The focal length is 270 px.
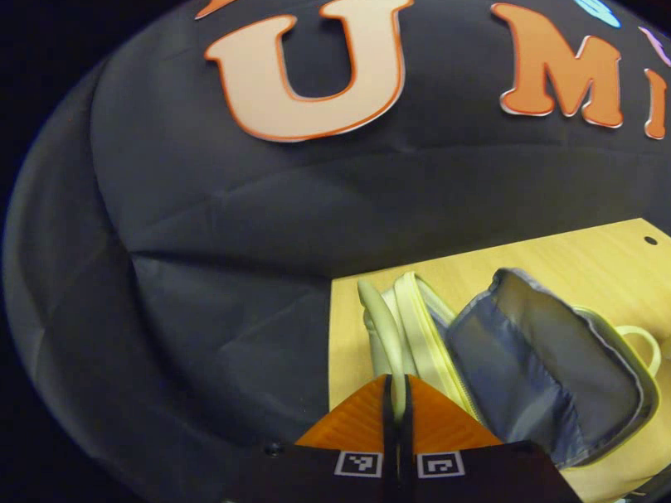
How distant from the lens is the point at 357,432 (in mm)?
77

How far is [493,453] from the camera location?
1.84 inches

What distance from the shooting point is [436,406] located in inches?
3.59

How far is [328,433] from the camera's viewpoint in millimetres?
77

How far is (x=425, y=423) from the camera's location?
0.259 feet

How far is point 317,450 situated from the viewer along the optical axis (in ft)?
0.206

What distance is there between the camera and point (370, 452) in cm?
6.1

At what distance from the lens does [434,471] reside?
4.6cm

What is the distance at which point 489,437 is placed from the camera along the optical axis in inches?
2.38
